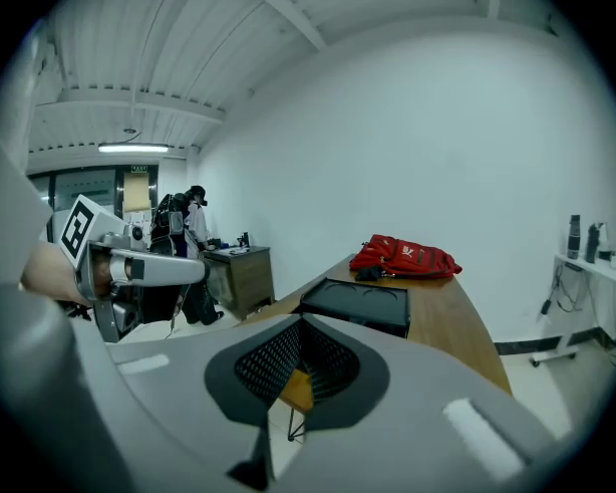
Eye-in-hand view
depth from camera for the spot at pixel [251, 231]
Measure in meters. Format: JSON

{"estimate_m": 1.78}

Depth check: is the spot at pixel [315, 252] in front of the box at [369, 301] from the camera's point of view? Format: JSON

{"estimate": false}

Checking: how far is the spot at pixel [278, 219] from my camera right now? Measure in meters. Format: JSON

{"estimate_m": 1.48}

